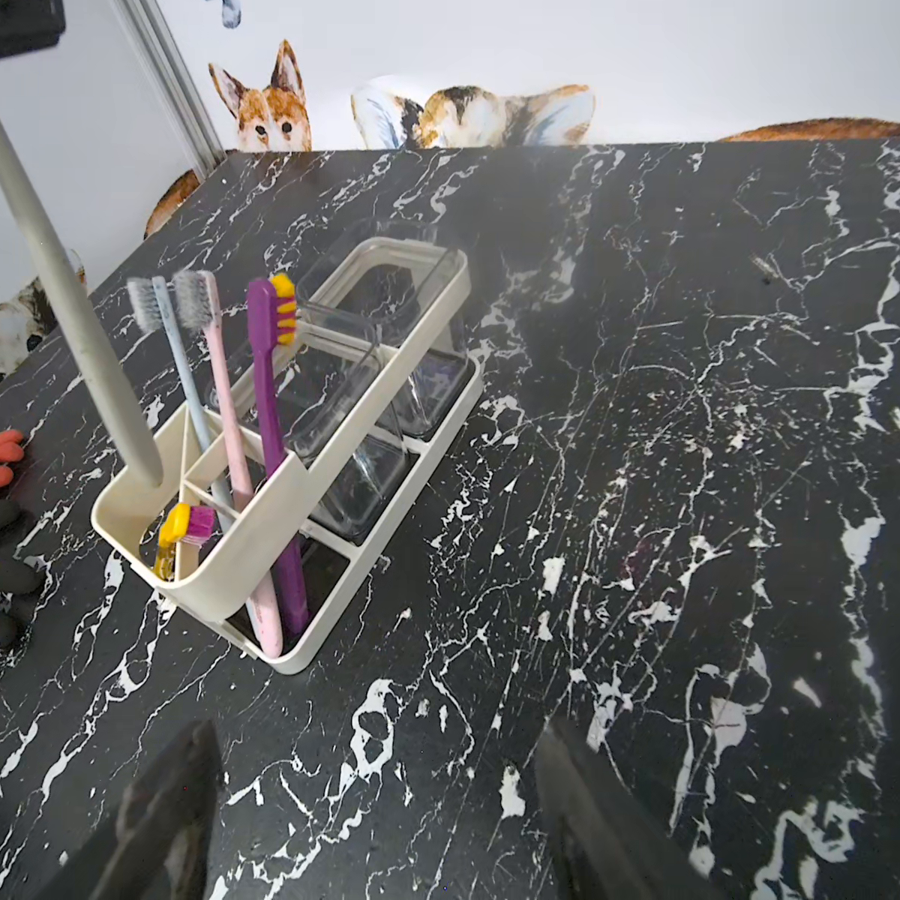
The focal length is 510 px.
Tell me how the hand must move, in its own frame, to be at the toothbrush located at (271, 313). 4.1 cm left / 4.8 cm up / 12.6 cm forward.
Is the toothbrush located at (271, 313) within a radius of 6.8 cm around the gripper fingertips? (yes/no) No.
